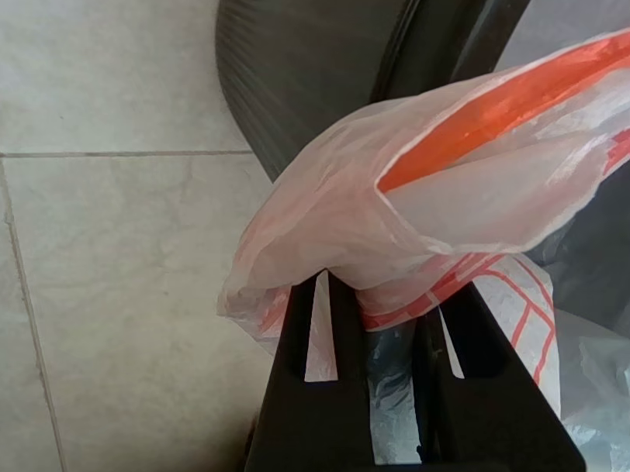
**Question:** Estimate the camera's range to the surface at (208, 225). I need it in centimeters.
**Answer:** About 38.6 cm.

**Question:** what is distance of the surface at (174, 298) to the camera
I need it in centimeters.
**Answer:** About 40.5 cm.

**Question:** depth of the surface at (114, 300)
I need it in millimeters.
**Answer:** About 388 mm.

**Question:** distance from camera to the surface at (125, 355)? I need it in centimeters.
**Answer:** About 41.4 cm.

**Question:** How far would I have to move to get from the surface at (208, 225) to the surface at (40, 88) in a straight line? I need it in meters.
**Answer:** About 0.139 m.

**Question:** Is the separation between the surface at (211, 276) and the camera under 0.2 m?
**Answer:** No.

